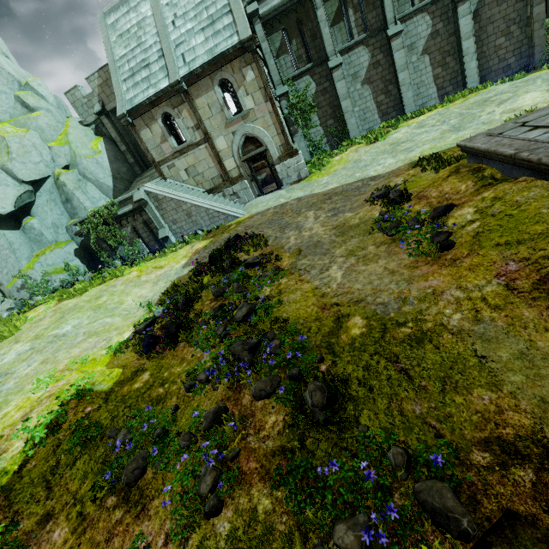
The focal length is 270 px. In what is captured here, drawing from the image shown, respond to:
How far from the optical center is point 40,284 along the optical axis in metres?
17.7

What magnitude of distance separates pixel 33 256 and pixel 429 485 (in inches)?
933

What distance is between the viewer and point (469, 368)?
3625 millimetres

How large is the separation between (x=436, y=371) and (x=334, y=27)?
2145 cm

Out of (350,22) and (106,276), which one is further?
(350,22)

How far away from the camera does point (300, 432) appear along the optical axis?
12.7 ft

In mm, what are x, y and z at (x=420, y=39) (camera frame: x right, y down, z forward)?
(9025, -14476, 16938)

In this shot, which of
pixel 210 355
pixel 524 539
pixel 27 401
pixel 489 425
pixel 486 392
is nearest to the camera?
pixel 524 539

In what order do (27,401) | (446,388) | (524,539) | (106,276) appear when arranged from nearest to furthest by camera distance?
(524,539) < (446,388) < (27,401) < (106,276)

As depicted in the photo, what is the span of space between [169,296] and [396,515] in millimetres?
8909

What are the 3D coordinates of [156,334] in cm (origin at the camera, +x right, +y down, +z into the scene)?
(-341, 175, 793)

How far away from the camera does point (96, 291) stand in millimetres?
12805

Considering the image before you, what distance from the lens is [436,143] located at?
12219 millimetres

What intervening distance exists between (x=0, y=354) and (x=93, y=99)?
19.2 meters

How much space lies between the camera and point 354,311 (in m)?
5.44

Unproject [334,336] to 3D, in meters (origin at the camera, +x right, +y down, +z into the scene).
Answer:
(1.13, 1.16, 5.11)

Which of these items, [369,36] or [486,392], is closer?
[486,392]

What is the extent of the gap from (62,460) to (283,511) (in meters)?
4.39

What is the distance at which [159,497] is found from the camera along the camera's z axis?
12.9ft

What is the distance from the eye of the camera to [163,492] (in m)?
3.98

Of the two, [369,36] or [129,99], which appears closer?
[129,99]

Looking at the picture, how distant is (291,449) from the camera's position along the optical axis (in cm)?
372

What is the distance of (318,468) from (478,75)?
23.4 metres
